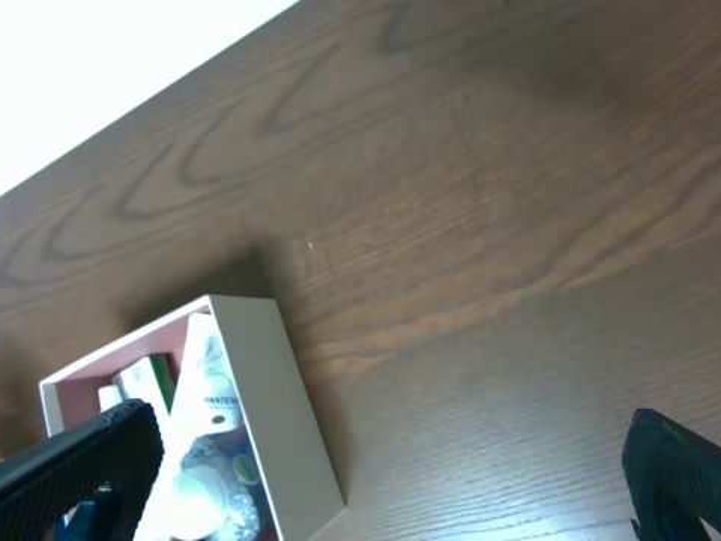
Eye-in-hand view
Operator: How far is pixel (278,209) from where the picture was taken?
Robot: ~45.6 centimeters
Operator: in the picture how much farther away pixel (398,203) is than pixel (570,420)
Robot: ~6.7 centimeters
Operator: Could you estimate how far pixel (606,397) is from the camera?
Robot: ~33.5 centimeters
Operator: What's the range from the camera to pixel (580,353)?
Robot: ~34.4 centimeters
Operator: How much is the distance from pixel (570,420) to pixel (523,221)?
Robot: ~14.9 centimeters
